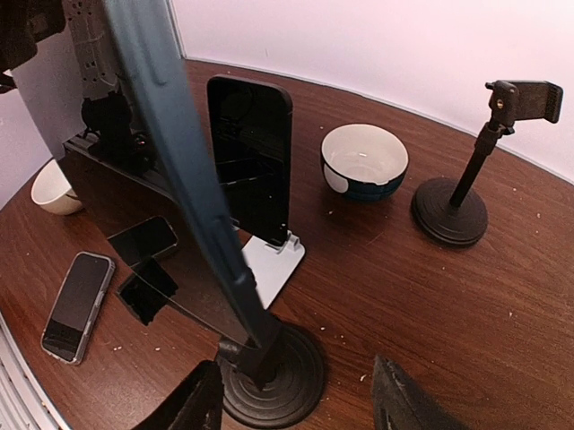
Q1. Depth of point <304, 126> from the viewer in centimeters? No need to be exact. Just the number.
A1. 51

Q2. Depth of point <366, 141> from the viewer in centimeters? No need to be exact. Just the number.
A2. 41

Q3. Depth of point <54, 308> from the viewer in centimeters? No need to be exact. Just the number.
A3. 30

